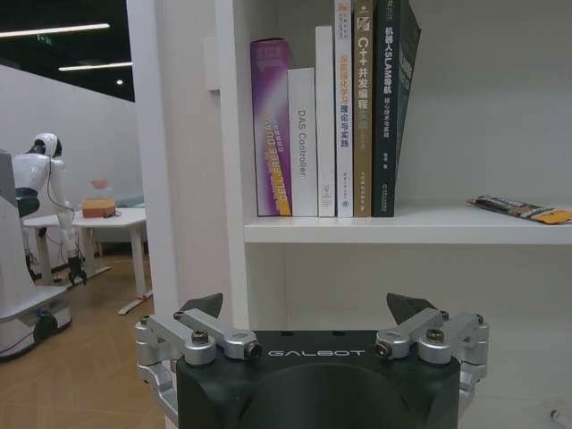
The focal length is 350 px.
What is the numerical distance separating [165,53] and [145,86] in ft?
0.22

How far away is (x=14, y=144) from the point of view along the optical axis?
324.1cm

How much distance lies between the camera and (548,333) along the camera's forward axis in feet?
1.87

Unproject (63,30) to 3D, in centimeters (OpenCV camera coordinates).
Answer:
(-323.3, -276.4, 505.4)

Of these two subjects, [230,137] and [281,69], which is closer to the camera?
[230,137]

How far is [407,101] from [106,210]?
295.1cm

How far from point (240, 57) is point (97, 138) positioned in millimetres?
4564

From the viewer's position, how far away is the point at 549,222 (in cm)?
32.9

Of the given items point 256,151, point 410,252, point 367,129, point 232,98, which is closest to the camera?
point 232,98

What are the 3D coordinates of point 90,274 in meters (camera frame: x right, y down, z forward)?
(-1.975, 0.547, 3.522)

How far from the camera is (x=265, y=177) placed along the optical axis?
1.379ft

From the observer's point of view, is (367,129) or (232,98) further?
(367,129)

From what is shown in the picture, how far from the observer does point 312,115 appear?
398 millimetres

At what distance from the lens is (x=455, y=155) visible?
0.55 m

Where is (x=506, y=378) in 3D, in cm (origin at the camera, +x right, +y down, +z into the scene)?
(37.4, 26.8, 59.1)

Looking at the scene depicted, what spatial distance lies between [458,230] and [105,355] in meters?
2.36

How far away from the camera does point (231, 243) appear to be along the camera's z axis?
0.38 m

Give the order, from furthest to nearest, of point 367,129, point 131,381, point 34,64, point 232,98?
point 34,64 → point 131,381 → point 367,129 → point 232,98

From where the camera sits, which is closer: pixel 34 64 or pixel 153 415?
pixel 153 415

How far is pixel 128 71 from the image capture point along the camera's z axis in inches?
210.94

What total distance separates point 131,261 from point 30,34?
13.027 ft

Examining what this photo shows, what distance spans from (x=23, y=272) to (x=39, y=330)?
0.40 metres

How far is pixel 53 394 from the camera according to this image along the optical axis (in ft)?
5.92
